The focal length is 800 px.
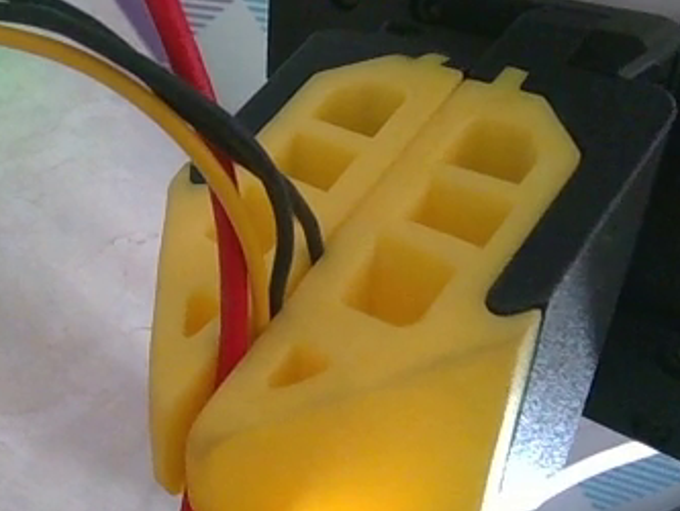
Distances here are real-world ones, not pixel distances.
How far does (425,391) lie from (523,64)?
0.172 feet

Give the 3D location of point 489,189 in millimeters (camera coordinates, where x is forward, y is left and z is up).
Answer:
(98, -17, 8)

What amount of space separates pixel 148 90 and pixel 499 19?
0.066 meters

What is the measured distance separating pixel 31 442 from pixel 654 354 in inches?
13.60

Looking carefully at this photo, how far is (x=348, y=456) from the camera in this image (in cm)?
8.4

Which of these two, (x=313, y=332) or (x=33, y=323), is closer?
(x=313, y=332)

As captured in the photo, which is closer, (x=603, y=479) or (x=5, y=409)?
(x=5, y=409)

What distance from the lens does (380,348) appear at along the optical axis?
0.085 meters

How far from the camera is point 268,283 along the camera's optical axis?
0.090 m

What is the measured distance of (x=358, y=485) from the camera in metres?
0.087

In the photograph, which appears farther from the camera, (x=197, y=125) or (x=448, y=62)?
(x=448, y=62)

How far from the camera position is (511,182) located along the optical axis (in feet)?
0.322

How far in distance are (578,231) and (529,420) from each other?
0.022 meters

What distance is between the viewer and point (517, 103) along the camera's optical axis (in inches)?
4.23

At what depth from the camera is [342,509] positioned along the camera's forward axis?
0.088 m

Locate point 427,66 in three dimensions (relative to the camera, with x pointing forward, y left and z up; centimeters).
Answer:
(11.8, -1.2, 2.7)

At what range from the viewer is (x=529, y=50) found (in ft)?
0.379
